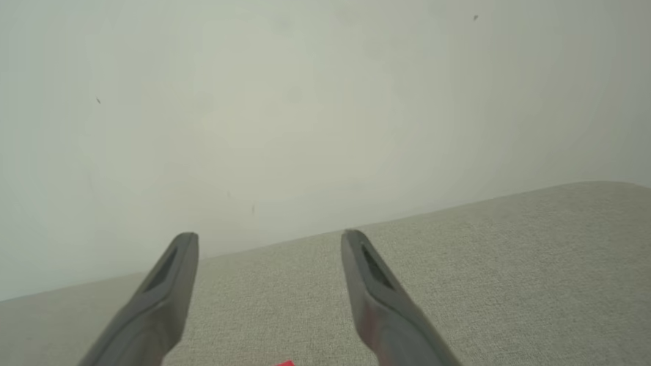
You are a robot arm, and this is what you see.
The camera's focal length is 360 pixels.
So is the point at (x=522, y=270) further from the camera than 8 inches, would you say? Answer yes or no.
yes

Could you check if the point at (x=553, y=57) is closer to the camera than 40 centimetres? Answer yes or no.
no

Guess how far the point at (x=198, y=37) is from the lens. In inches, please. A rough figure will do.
Maybe 21 inches.

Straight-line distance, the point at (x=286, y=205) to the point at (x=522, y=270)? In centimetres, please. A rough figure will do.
Around 39 centimetres.

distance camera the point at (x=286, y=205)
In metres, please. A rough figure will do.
Close to 0.62 metres.

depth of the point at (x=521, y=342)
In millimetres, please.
The camera is 239 millimetres from the point at (x=521, y=342).

